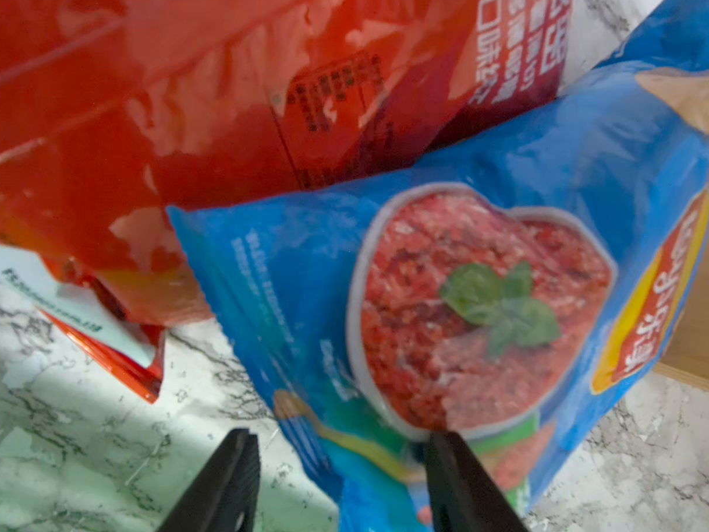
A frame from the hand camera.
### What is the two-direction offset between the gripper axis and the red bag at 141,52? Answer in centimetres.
3.5 to the left / 8.3 up

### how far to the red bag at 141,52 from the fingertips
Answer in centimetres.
9.0

